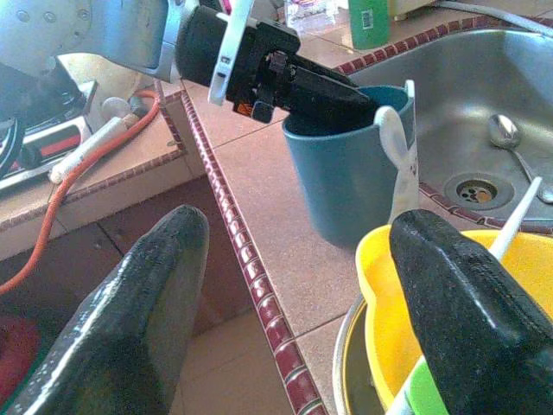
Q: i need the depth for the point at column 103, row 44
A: It's 205 mm away.
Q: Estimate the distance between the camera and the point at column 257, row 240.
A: The camera is 295 mm from the point at column 257, row 240.
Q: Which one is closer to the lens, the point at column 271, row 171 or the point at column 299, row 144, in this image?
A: It's the point at column 299, row 144.
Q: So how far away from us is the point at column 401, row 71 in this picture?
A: The camera is 553 mm from the point at column 401, row 71.
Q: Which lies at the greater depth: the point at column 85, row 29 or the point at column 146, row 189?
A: The point at column 146, row 189 is more distant.
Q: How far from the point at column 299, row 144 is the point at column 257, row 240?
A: Somewhere around 117 mm.
